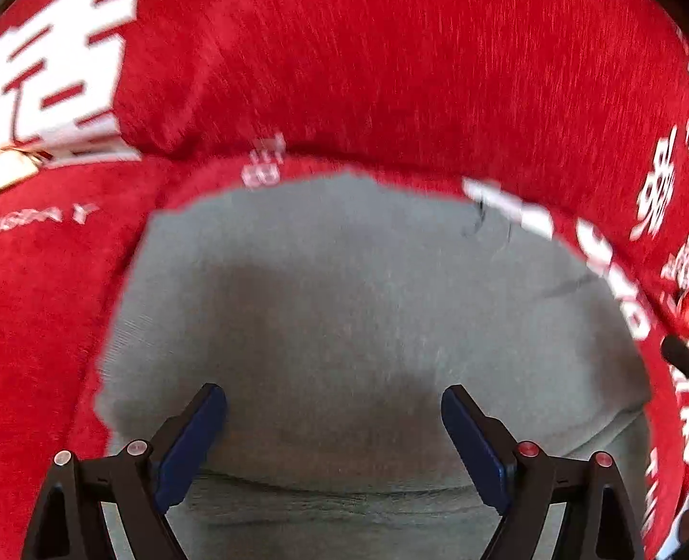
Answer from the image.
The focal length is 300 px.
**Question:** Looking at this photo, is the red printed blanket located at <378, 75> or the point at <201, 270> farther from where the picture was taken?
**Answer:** The red printed blanket located at <378, 75> is more distant.

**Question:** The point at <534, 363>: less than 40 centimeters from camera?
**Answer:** Yes

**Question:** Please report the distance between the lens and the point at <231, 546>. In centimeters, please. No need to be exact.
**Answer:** It's 8 centimeters away.

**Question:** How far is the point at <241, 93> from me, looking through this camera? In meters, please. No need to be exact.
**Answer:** 0.21 meters or so.

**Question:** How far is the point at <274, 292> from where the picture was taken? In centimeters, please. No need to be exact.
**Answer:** It's 17 centimeters away.

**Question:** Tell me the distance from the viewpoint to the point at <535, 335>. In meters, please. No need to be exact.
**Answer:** Close to 0.19 meters.

